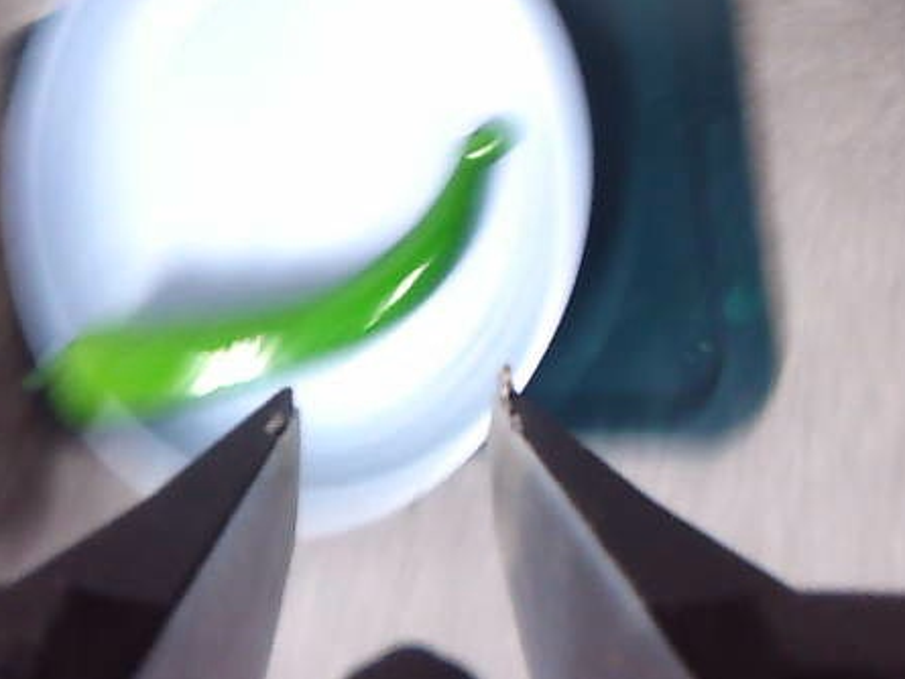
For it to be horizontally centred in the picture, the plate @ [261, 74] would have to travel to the right.
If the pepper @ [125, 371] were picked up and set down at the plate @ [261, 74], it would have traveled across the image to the right.
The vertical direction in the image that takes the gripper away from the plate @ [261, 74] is down.
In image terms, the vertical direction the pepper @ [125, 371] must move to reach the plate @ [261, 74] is up.
